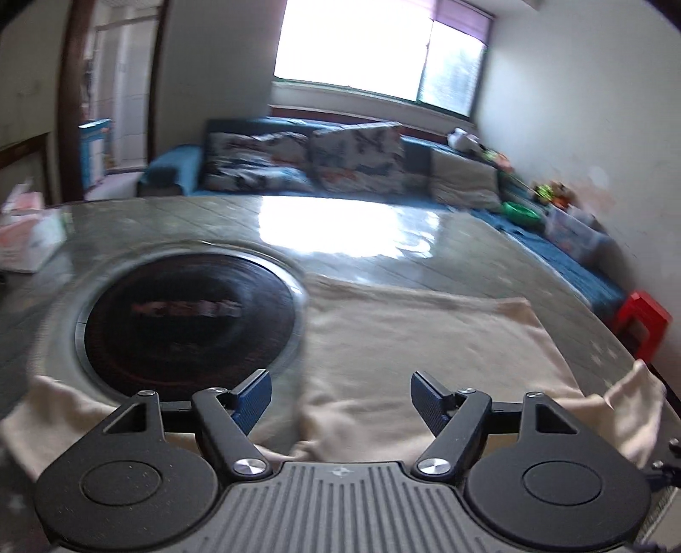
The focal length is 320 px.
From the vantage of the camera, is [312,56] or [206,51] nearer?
[206,51]

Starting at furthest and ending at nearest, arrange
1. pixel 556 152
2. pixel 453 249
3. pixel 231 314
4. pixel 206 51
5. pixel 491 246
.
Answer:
pixel 556 152, pixel 206 51, pixel 491 246, pixel 453 249, pixel 231 314

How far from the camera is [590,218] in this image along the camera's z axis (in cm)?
149.7

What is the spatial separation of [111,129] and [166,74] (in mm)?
2272

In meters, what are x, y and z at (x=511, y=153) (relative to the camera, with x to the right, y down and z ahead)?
(1.514, -1.327, 2.325)

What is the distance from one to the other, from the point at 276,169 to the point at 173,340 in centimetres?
161.0

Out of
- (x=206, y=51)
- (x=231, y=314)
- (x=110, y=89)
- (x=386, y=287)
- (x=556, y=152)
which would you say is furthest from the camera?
(x=110, y=89)

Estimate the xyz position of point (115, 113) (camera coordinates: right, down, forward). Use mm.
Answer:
(-2861, -2360, 2659)

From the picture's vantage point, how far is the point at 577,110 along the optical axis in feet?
5.061

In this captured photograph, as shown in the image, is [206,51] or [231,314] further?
[206,51]

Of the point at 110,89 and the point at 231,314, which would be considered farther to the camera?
the point at 110,89

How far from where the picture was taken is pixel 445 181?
2.081m

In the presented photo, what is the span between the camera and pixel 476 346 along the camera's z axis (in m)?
0.294

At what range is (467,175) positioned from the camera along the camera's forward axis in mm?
2070

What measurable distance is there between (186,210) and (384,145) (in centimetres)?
171.2

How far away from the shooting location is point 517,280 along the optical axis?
1.494 feet

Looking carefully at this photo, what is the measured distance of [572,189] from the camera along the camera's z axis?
1776 millimetres

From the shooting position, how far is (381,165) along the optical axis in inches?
74.71

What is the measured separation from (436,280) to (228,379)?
0.933 ft

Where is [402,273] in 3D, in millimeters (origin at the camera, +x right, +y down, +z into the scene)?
(76, -35, 398)

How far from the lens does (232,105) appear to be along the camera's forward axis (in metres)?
1.661

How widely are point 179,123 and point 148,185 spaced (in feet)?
2.933

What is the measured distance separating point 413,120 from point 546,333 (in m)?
2.852
